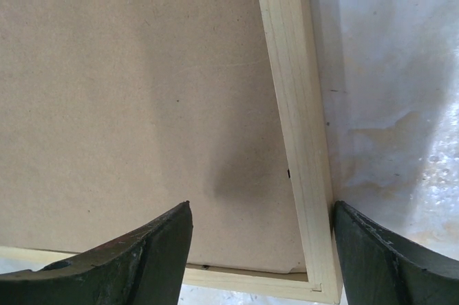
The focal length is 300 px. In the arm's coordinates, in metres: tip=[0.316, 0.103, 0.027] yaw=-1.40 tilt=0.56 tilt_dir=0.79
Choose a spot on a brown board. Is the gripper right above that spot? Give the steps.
Brown board: at (129, 120)
Going straight down, the gripper lands at: (266, 201)
Error right in the picture ~ -0.080 m
Error up in the picture ~ 0.036 m
Picture right, in the arm's axes = (cos(yaw), sin(yaw)) = (cos(-1.40), sin(-1.40)) = (0.170, -0.985)
Picture up, in the arm's axes = (-sin(yaw), cos(yaw)) = (0.985, 0.170)
Move = error right * picture right + error up * picture up = -0.080 * (0.170, -0.985) + 0.036 * (0.985, 0.170) = (0.022, 0.085) m
Target = tip + move = (0.316, 0.103) + (0.022, 0.085) = (0.338, 0.188) m
Length of the move = sqrt(0.022**2 + 0.085**2) = 0.088 m
Lined up (within 0.02 m)? 0.088 >= 0.02, so no
